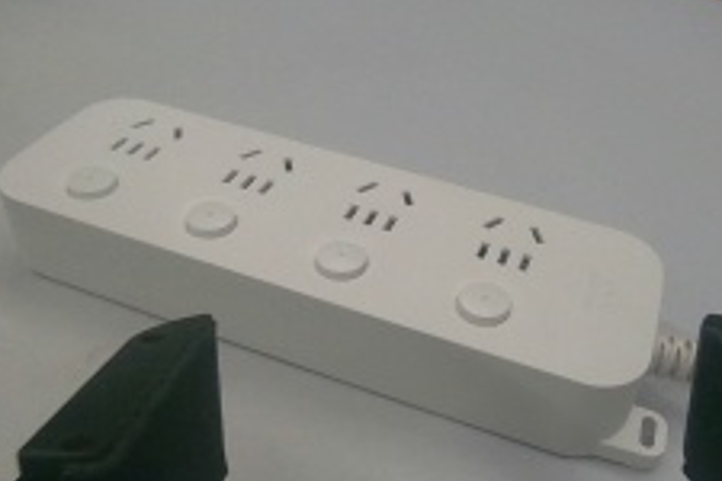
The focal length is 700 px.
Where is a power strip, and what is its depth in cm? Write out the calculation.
Pixel: (466, 303)
Opposite edges: (0, 176), (648, 359)
Apparent size = √((648 − 0)² + (359 − 176)²) = 673 px
Real size ≈ 19.7 cm
Depth = focal length × real size ÷ apparent size = 700 × 19.7 ÷ 673 = 20.5 cm
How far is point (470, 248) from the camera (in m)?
0.205
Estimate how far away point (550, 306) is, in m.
0.190
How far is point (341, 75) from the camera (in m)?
0.341
